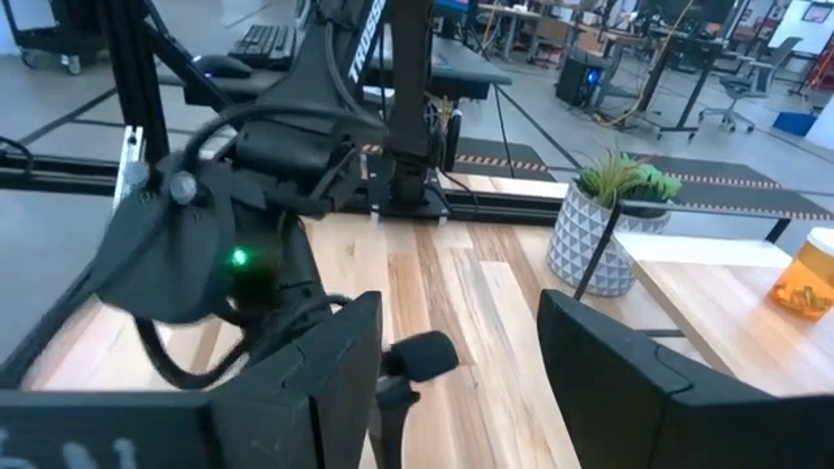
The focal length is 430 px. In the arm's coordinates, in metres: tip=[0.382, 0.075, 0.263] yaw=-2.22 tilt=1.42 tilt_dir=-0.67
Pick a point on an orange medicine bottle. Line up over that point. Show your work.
Orange medicine bottle: at (803, 288)
Going straight down, the gripper lands: below the picture
Offset right in the picture ~ 0.315 m
Offset up in the picture ~ 0.197 m
Picture right, in the arm's axes = (cos(yaw), sin(yaw)) = (cos(-2.22), sin(-2.22)) = (-0.605, -0.797)
Picture up, in the arm's axes = (-sin(yaw), cos(yaw)) = (0.797, -0.605)
Move = offset right * picture right + offset up * picture up = 0.315 * (-0.605, -0.797) + 0.197 * (0.797, -0.605) = (-0.034, -0.370) m
Target = tip + move = (0.382, 0.075) + (-0.034, -0.370) = (0.348, -0.295) m
Length of the move = sqrt((-0.034)**2 + (-0.370)**2) = 0.372 m
Lined up before the move (within 0.02 m)? 0.372 >= 0.02, so no
